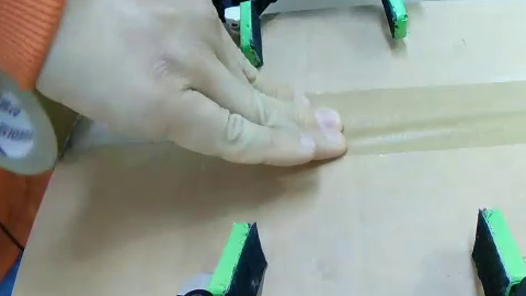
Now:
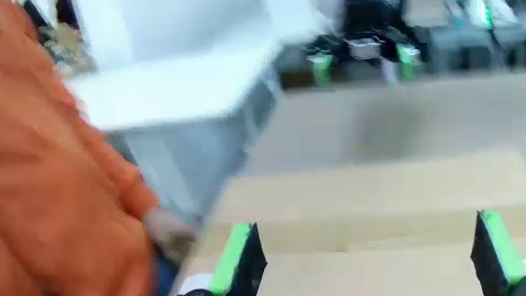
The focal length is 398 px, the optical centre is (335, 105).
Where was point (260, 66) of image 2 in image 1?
out of view
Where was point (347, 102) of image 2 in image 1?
out of view
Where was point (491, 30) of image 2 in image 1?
out of view
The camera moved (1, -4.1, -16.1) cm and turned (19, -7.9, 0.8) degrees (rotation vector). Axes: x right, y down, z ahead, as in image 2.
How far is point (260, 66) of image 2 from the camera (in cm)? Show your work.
Match in image 1: out of view, so can't triangulate
Depth ≈ 120.0 cm
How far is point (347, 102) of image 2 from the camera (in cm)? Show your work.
Match in image 1: out of view, so can't triangulate
Depth ≈ 85.4 cm
